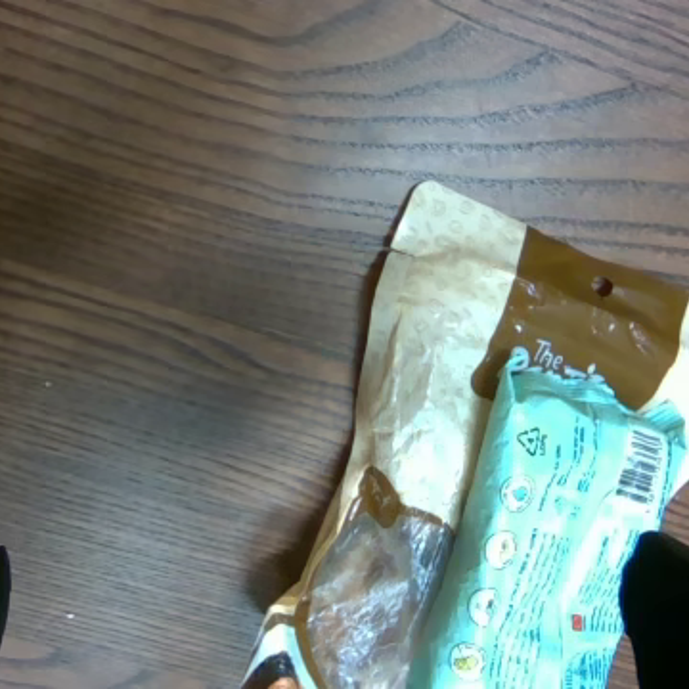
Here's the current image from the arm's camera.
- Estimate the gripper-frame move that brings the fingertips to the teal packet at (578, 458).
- Right 3.7 inches; down 2.0 inches; forward 3.8 inches
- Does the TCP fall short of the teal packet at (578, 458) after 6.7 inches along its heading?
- No
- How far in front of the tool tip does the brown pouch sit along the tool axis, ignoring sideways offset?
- About 5.0 inches
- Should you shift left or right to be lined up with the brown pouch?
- Right
